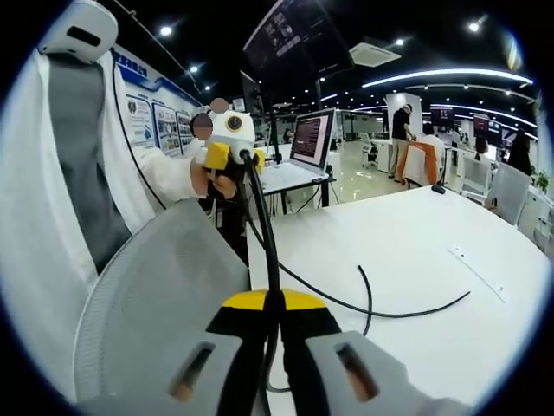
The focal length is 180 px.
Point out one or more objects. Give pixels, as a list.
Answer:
- cable (260,209)

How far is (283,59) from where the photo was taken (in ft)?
1.781

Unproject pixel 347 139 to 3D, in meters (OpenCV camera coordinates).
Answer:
(2.101, -2.018, 4.851)

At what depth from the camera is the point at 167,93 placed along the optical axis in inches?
85.22

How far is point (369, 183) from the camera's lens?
9.988 feet

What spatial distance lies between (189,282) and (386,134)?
5903 mm

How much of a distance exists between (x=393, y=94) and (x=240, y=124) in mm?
6456

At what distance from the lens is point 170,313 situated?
0.196 m

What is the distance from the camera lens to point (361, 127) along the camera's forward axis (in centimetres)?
461.5

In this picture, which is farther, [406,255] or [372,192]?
[372,192]

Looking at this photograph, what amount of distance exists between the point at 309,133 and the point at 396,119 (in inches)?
121.04

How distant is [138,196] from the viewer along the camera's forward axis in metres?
0.250

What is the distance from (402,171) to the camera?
7.400ft

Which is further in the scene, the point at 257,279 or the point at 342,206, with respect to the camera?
the point at 342,206

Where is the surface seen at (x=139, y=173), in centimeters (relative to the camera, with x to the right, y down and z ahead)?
(-24.5, -6.2, 25.5)

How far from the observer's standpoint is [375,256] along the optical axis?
0.422 meters

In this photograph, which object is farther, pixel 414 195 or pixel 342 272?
pixel 414 195

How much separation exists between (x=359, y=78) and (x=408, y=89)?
195.3 centimetres
